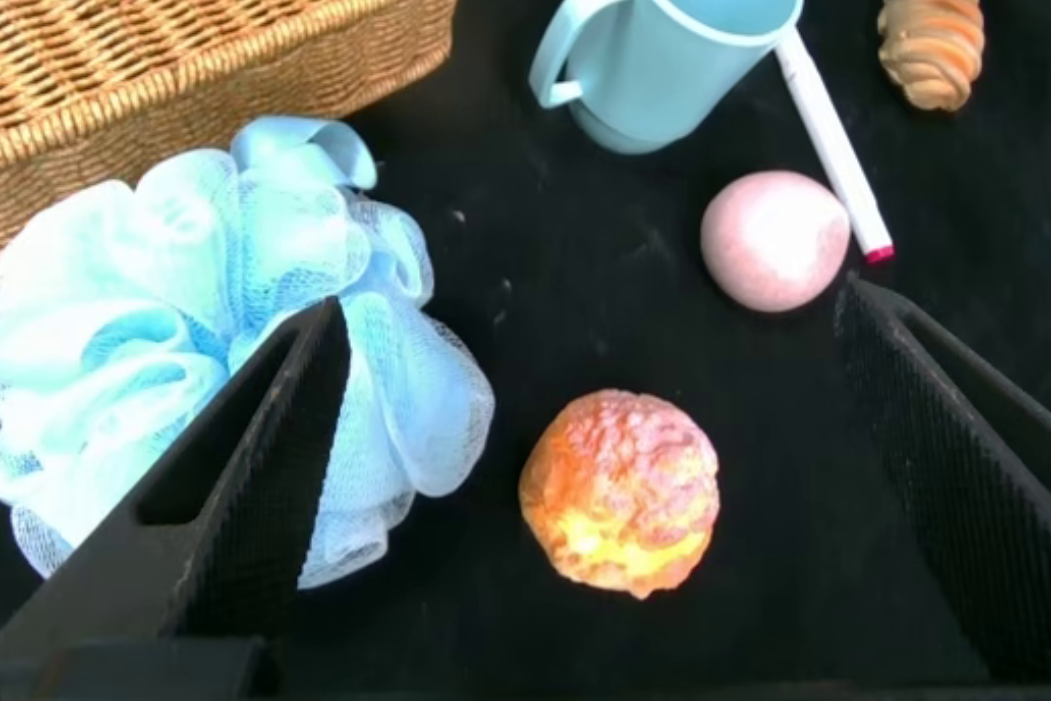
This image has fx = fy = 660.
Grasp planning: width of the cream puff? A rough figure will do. Roughly 74 mm.
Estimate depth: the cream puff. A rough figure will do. Roughly 225 mm.
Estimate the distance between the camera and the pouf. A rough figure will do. Roughly 147 mm.
